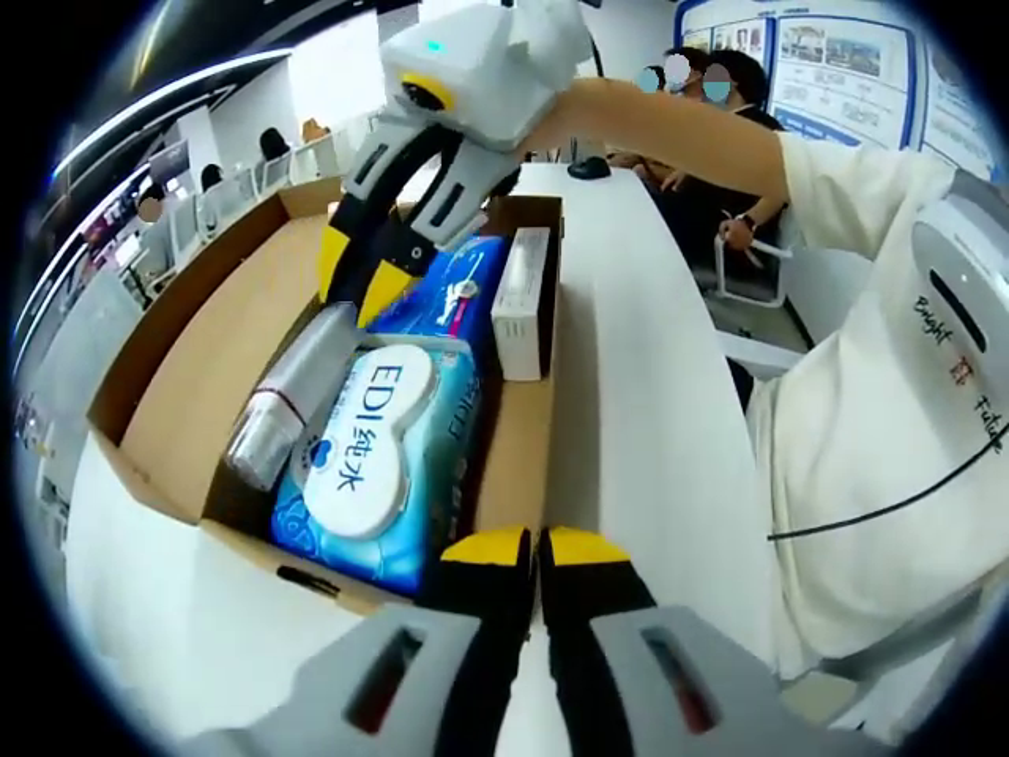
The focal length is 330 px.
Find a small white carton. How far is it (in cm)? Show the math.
Location: (521, 308)
Edges: (494, 302), (539, 304)
Size in pixels = sqrt((539 - 494)^2 + (304 - 302)^2) = 45 px
Real size ≈ 2.8 cm
Depth = focal length * real size / size in pixels = 330 * 2.8 / 45 = 20.5 cm
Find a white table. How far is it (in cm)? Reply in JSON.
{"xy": [631, 395], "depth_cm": 23.8}
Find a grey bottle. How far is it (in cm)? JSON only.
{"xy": [292, 402], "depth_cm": 13.4}
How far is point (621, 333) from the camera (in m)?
0.279
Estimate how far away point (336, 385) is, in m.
0.166
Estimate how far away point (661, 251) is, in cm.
37.2
